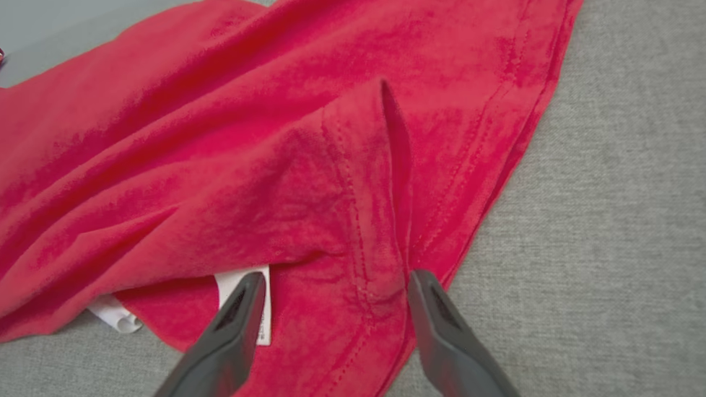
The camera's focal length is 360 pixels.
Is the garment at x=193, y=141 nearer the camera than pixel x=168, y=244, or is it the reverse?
pixel x=168, y=244
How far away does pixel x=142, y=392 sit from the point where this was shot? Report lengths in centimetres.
12.6
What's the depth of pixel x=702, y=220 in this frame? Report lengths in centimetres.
11.1
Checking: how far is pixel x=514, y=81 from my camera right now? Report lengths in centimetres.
15.2
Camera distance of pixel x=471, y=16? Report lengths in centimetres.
17.1
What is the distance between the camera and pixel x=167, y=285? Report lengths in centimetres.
14.2
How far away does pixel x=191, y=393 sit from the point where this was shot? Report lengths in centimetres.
6.0
